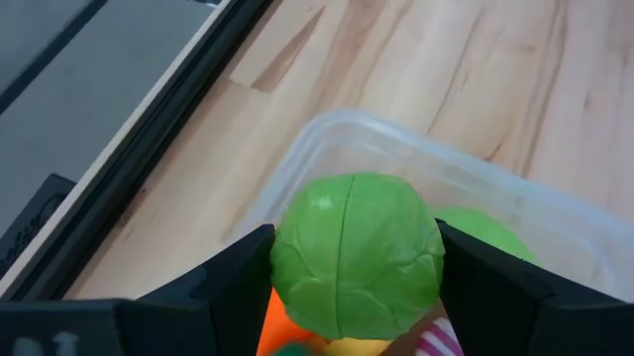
The ball at (296, 246) has a depth from the camera of 84 mm.
In this image, the depth of the round green cabbage-like toy at (358, 254) is roughly 79 mm.
Between pixel (533, 222) and pixel (232, 75), the one more in the foreground is pixel (533, 222).
In camera coordinates, pixel (47, 111) has a depth of 1313 mm.
